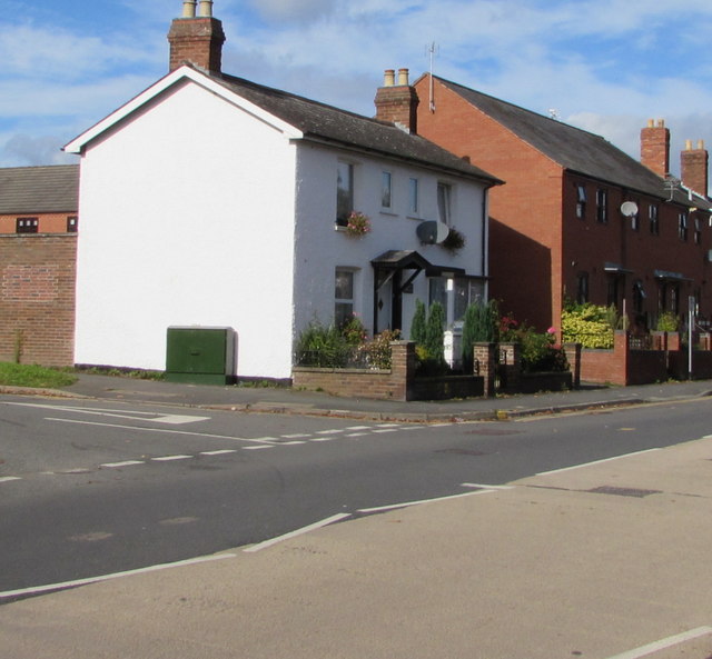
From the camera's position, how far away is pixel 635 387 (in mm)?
29031

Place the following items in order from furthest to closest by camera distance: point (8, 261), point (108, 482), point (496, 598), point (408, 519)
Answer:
point (8, 261) > point (108, 482) > point (408, 519) > point (496, 598)

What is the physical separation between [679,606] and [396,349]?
14.7m

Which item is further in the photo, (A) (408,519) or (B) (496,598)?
(A) (408,519)

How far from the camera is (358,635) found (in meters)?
5.62

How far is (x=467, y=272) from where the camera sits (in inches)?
1161

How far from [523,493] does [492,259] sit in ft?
85.5

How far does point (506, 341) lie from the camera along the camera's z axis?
2509 cm

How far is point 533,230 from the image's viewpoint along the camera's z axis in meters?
34.6

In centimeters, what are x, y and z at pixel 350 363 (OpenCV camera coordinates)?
(-11, 75, 2222)

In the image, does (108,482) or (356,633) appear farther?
(108,482)

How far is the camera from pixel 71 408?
17.9m

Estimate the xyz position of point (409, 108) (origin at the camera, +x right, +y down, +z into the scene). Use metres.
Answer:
(1.68, -6.88, 31.67)

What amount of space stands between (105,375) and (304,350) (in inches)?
207

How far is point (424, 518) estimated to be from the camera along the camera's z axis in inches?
346

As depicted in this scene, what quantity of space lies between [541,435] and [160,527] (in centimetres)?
899

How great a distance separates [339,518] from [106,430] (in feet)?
22.8

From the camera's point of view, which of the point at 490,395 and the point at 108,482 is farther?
the point at 490,395

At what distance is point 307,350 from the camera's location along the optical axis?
2267 cm

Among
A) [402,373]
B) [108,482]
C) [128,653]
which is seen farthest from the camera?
[402,373]

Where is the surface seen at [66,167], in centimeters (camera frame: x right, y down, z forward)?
(-1410, -790, 4956)

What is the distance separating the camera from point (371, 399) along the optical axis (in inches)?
823

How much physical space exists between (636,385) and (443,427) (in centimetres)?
1406
